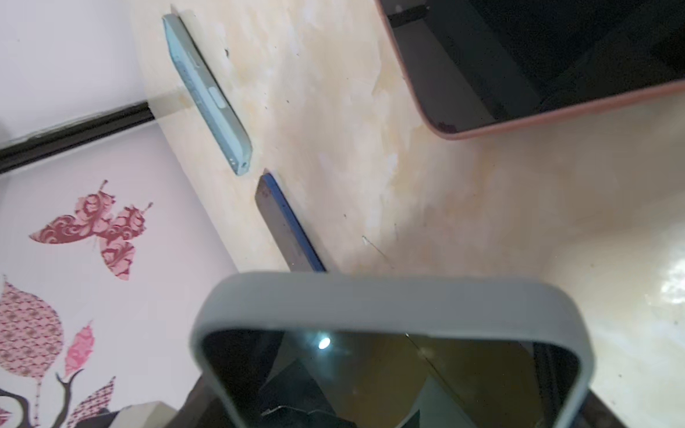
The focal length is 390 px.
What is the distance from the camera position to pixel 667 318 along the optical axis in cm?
10.4

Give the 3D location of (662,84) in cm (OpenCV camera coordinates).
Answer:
(6.6, -2.5, 7.0)

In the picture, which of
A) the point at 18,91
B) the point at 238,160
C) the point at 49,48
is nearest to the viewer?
the point at 238,160

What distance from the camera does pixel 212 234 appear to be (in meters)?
0.867

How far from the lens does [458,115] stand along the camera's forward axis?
12.2 cm

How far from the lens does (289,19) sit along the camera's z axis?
20.5cm

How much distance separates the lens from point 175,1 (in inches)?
14.28

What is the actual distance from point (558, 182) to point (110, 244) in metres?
0.865

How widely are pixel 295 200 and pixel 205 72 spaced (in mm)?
146

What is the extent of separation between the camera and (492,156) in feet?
0.429

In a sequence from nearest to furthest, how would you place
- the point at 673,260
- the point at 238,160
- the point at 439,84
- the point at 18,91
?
the point at 673,260, the point at 439,84, the point at 238,160, the point at 18,91

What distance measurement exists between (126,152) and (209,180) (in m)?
0.355

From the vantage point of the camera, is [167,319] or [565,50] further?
[167,319]

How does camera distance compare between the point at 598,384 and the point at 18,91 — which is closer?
the point at 598,384

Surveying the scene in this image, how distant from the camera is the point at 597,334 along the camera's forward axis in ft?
0.421

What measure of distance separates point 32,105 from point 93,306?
1.133 feet

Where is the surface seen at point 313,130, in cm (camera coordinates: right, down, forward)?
(-1.7, -4.9, 24.2)

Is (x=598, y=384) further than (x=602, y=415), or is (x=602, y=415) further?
(x=598, y=384)

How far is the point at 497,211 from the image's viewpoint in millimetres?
142

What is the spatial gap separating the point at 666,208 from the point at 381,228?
14.8 cm

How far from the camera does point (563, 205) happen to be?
0.116 m

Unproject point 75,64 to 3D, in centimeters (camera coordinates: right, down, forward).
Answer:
(-44.2, -24.1, 70.0)

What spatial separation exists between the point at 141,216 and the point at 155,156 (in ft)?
0.403
